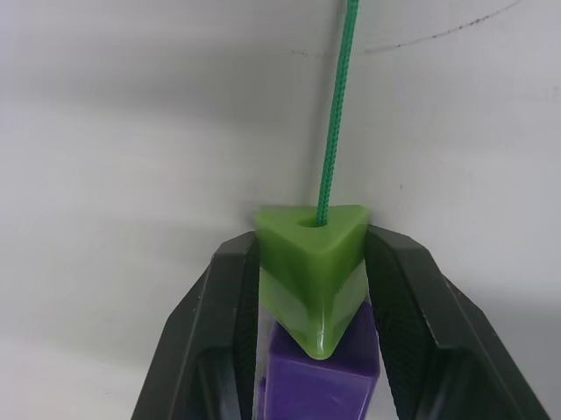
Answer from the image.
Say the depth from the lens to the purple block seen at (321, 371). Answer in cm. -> It's 9.2 centimetres away.
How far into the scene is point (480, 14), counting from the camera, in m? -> 0.079 metres.
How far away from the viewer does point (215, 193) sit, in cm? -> It's 10.9 centimetres away.
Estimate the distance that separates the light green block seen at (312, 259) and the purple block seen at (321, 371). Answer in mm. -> Close to 34 millimetres.
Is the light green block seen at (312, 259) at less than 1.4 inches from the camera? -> no
